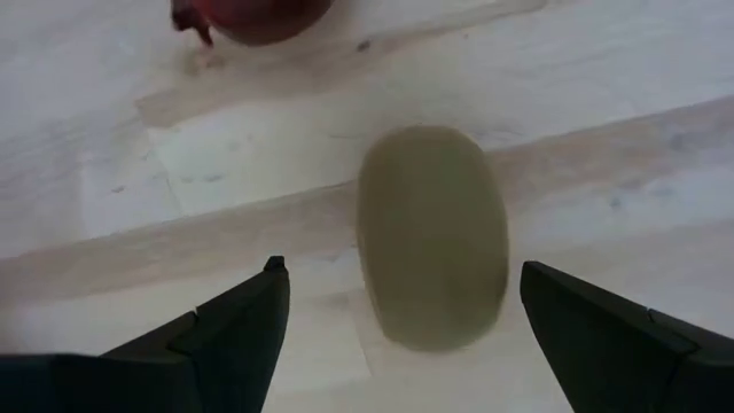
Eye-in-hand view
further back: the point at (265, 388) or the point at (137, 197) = point at (137, 197)
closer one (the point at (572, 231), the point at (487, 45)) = point at (487, 45)
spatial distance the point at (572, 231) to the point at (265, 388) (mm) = 124
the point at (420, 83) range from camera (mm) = 131
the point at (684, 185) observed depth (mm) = 136
